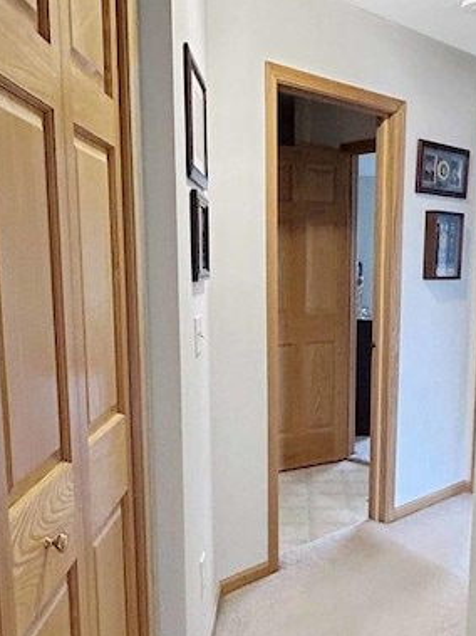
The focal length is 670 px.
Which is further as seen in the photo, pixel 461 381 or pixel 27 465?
pixel 461 381

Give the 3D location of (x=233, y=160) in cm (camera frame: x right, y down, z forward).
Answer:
(0, -57, 256)

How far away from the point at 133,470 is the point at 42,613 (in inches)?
21.5

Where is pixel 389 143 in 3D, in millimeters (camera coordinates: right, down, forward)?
(714, -797, 3137)

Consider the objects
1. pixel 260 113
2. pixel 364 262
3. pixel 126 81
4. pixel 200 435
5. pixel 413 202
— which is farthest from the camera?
pixel 364 262

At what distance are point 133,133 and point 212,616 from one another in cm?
166

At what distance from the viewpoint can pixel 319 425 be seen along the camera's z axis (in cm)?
430

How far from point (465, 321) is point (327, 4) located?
1.75 m

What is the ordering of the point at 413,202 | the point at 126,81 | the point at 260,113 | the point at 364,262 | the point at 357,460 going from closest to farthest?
1. the point at 126,81
2. the point at 260,113
3. the point at 413,202
4. the point at 357,460
5. the point at 364,262

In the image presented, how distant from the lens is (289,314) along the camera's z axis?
406 cm

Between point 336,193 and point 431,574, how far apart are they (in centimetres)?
233

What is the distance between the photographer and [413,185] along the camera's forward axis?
10.6 feet

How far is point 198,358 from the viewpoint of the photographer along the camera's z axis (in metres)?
2.13

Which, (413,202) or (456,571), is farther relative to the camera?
(413,202)

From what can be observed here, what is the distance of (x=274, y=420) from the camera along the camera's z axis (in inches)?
109

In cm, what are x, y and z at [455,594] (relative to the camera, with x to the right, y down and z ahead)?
(88, 112, 255)

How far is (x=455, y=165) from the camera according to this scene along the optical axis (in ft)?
11.3

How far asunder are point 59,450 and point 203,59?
1643mm

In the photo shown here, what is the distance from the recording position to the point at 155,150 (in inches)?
66.5

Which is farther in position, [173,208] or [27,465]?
[173,208]

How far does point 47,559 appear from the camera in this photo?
108 centimetres

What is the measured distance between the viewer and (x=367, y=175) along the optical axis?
5891 mm

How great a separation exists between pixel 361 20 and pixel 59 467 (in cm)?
250
